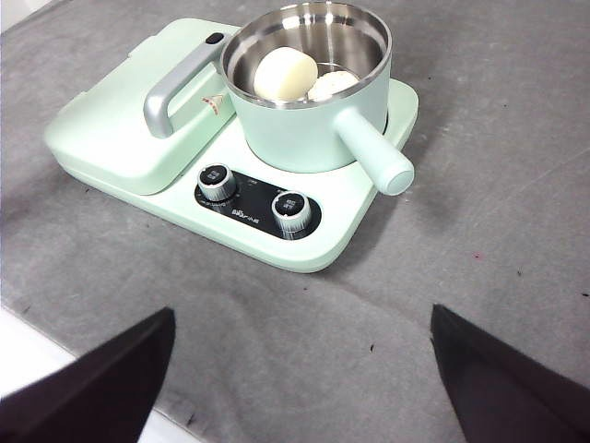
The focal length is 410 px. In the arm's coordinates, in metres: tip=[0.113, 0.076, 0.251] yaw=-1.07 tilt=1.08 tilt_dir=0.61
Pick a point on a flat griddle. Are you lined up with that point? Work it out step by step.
Flat griddle: pixel (121, 125)
Where the gripper would land if lowered straight down: below the image
Error right in the image ≈ -0.216 m
Error up in the image ≈ 0.298 m
Image right, in the arm's axes = (cos(yaw), sin(yaw)) = (cos(-1.07), sin(-1.07)) = (0.480, -0.877)
Image up, in the arm's axes = (-sin(yaw), cos(yaw)) = (0.877, 0.480)
Move = error right × image right + error up × image up = -0.216 × (0.480, -0.877) + 0.298 × (0.877, 0.480) = (0.158, 0.332) m
New position = tip + move = (0.113, 0.076) + (0.158, 0.332) = (0.271, 0.408) m
Distance to move = √(0.158² + 0.332²) = 0.368 m
Lined up (within 0.02 m)? 0.368 ≥ 0.02, so no
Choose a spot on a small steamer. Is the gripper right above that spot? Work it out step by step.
Small steamer: pixel (300, 138)
Where the gripper would land if lowered straight down: below the image
Error right in the image ≈ -0.026 m
Error up in the image ≈ 0.235 m
Image right, in the arm's axes = (cos(yaw), sin(yaw)) = (cos(-1.07), sin(-1.07)) = (0.480, -0.877)
Image up, in the arm's axes = (-sin(yaw), cos(yaw)) = (0.877, 0.480)
Move = error right × image right + error up × image up = -0.026 × (0.480, -0.877) + 0.235 × (0.877, 0.480) = (0.194, 0.136) m
New position = tip + move = (0.113, 0.076) + (0.194, 0.136) = (0.307, 0.212) m
Distance to move = √(0.194² + 0.136²) = 0.237 m
Lined up (within 0.02 m)? 0.237 ≥ 0.02, so no
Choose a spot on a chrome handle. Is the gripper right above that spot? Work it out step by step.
Chrome handle: pixel (180, 88)
Where the gripper would land if lowered straight down: below the image
Error right in the image ≈ -0.140 m
Error up in the image ≈ 0.304 m
Image right, in the arm's axes = (cos(yaw), sin(yaw)) = (cos(-1.07), sin(-1.07)) = (0.480, -0.877)
Image up, in the arm's axes = (-sin(yaw), cos(yaw)) = (0.877, 0.480)
Move = error right × image right + error up × image up = -0.140 × (0.480, -0.877) + 0.304 × (0.877, 0.480) = (0.199, 0.269) m
New position = tip + move = (0.113, 0.076) + (0.199, 0.269) = (0.312, 0.345) m
Distance to move = √(0.199² + 0.269²) = 0.335 m
Lined up (within 0.02 m)? 0.335 ≥ 0.02, so no
